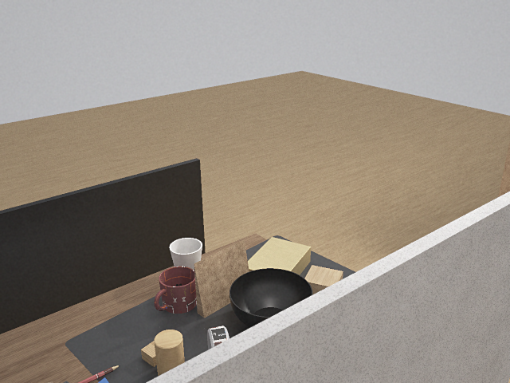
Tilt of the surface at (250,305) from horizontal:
38°
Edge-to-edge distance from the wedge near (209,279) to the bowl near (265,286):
0.032 metres
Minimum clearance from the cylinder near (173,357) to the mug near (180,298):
0.138 metres
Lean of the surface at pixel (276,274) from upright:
6°
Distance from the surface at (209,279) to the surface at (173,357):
0.223 metres
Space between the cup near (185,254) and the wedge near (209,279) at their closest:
0.095 metres
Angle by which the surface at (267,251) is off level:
0°
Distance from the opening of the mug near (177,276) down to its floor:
0.071 metres
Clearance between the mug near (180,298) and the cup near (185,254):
0.033 metres
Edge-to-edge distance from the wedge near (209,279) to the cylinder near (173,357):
0.142 metres
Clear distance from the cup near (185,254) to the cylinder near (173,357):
0.264 metres
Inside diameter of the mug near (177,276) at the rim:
0.078 metres
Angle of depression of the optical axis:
24°
